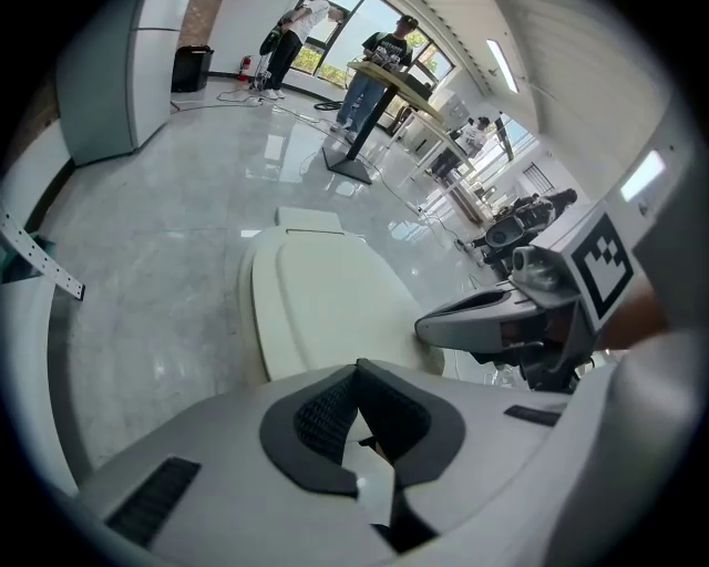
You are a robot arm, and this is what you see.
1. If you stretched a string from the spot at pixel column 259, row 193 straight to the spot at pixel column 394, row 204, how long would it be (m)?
1.027 metres
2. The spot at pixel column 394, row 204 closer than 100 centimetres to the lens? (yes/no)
no
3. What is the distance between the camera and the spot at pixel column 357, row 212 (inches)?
38.4 inches
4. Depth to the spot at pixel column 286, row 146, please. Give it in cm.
94.6 centimetres
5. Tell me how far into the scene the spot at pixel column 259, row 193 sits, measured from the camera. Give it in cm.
67.4 centimetres
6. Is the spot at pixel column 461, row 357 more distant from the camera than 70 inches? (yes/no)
no
